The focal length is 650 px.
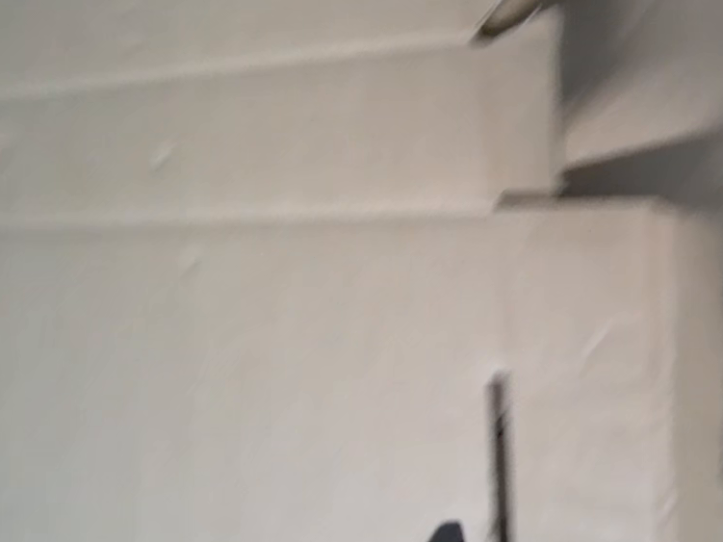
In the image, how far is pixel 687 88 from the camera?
0.572 ft

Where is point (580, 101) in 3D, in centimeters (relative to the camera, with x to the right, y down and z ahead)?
(6.7, -4.9, 19.3)

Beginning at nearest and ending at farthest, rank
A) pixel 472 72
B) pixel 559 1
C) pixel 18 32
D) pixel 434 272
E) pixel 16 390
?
pixel 559 1, pixel 472 72, pixel 434 272, pixel 18 32, pixel 16 390

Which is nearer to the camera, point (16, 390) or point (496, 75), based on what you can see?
point (496, 75)

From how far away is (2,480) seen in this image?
377 millimetres

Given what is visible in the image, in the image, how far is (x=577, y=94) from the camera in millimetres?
194

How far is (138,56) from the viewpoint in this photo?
0.985 feet

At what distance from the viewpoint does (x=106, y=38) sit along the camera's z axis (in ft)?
1.013

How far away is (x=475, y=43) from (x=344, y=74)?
5.2cm

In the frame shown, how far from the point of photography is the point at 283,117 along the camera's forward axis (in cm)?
26.2

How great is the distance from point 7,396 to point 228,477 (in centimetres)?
12.2

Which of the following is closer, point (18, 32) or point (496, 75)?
point (496, 75)

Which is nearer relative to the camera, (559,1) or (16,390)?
(559,1)

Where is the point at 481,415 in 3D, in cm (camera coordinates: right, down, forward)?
(4.2, 4.7, 23.2)

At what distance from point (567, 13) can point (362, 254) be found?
0.109 meters

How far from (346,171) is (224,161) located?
0.055 metres

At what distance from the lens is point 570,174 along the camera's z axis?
199mm

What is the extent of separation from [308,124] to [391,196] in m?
0.042

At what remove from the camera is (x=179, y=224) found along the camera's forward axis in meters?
0.298

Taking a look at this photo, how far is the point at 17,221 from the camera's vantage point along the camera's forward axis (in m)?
0.351

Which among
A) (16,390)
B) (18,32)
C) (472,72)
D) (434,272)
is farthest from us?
(16,390)

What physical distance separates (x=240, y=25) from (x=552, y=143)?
0.132 meters

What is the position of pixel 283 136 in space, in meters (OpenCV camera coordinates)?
(-0.026, -0.047, 0.263)
